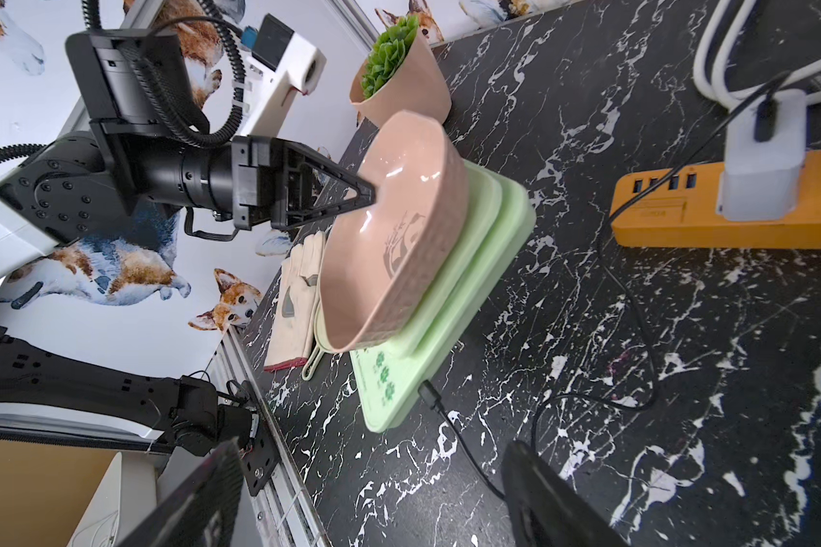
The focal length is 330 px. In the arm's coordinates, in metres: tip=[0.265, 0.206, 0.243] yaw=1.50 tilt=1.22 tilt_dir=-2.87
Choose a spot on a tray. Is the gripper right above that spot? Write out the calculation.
Tray: at (389, 240)
Going straight down, the gripper lands at: (589, 498)
Error right in the image: about -0.058 m
Error up in the image: about 0.165 m
Image right, in the arm's axes = (cos(yaw), sin(yaw)) = (cos(1.50), sin(1.50)) = (0.071, 0.997)
Image up, in the arm's axes = (-sin(yaw), cos(yaw)) = (-0.997, 0.071)
Move = error right * image right + error up * image up = -0.058 * (0.071, 0.997) + 0.165 * (-0.997, 0.071) = (-0.169, -0.046) m
Target = tip + move = (0.265, 0.206) + (-0.169, -0.046) = (0.096, 0.160) m
Length of the move = sqrt((-0.169)^2 + (-0.046)^2) = 0.175 m
Lined up (within 0.02 m)? 0.175 >= 0.02, so no
